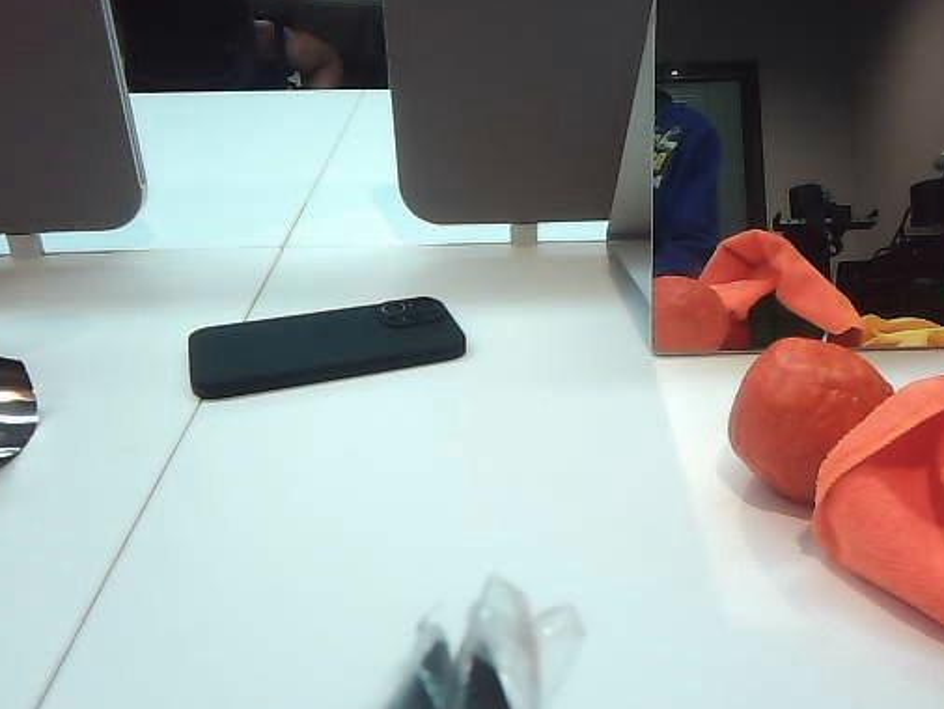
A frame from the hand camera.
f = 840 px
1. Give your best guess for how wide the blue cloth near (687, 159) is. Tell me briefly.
About 3.9 centimetres, judging by the image.
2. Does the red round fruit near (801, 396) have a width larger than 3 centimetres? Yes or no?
Yes
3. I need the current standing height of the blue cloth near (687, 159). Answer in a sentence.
It stands 13.7 centimetres high.
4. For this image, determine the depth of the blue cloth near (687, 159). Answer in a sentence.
The camera is 50.9 centimetres from the blue cloth near (687, 159).
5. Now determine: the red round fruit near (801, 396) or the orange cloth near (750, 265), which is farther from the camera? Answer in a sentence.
The orange cloth, it's more distant.
